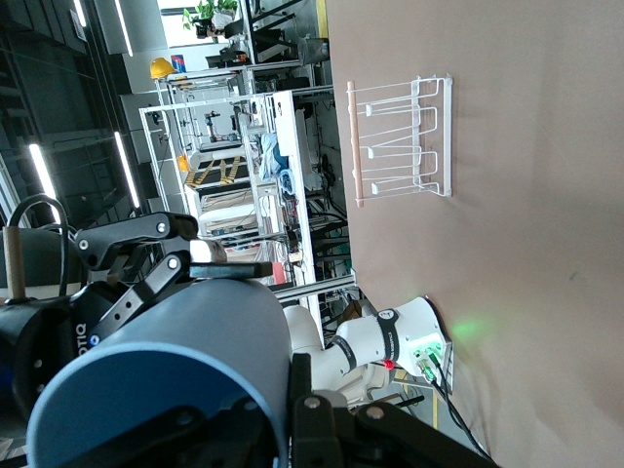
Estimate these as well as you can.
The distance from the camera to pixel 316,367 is 84.8 centimeters.
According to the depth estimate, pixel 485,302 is 72.1 centimeters from the camera.
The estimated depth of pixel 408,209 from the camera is 98.3 centimeters.
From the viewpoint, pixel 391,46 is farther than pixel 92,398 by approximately 76.9 centimeters.
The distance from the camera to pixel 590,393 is 51.7 centimeters.
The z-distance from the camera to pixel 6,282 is 21.5 centimeters.
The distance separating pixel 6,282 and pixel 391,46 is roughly 91.2 centimeters.
